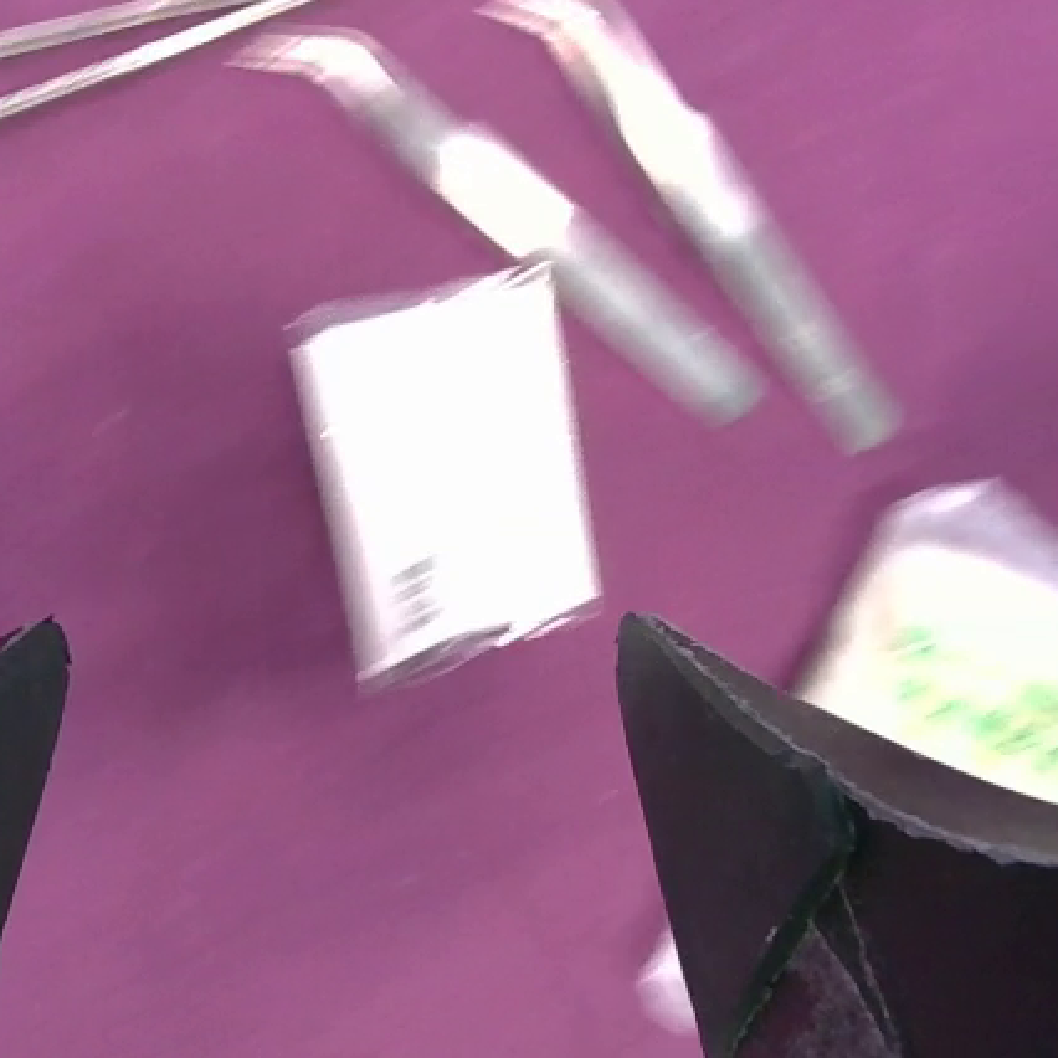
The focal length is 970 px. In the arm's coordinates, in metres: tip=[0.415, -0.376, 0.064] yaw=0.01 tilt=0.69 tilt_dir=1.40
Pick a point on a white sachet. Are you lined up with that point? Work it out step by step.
White sachet: pixel (443, 478)
Where the gripper would land, going straight down: (318, 560)
Gap right in the image ≈ 0.024 m
Gap up in the image ≈ 0.016 m
Image right, in the arm's axes = (cos(yaw), sin(yaw)) = (cos(0.01), sin(0.01)) = (1.000, 0.010)
Image up, in the arm's axes = (-sin(yaw), cos(yaw)) = (-0.010, 1.000)
Move = gap right × image right + gap up × image up = 0.024 × (1.000, 0.010) + 0.016 × (-0.010, 1.000) = (0.024, 0.016) m
New position = tip + move = (0.415, -0.376) + (0.024, 0.016) = (0.439, -0.360) m
Distance to move = √(0.024² + 0.016²) = 0.029 m
Lined up (within 0.02 m)? 0.029 ≥ 0.02, so no
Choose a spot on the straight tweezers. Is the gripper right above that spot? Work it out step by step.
Straight tweezers: pixel (192, 40)
Where the gripper would land, going straight down: (318, 560)
Gap right in the image ≈ -0.023 m
Gap up in the image ≈ 0.094 m
Image right, in the arm's axes = (cos(yaw), sin(yaw)) = (cos(0.01), sin(0.01)) = (1.000, 0.010)
Image up, in the arm's axes = (-sin(yaw), cos(yaw)) = (-0.010, 1.000)
Move = gap right × image right + gap up × image up = -0.023 × (1.000, 0.010) + 0.094 × (-0.010, 1.000) = (-0.024, 0.094) m
New position = tip + move = (0.415, -0.376) + (-0.024, 0.094) = (0.391, -0.282) m
Distance to move = √((-0.024)² + 0.094²) = 0.097 m
Lined up (within 0.02 m)? 0.097 ≥ 0.02, so no
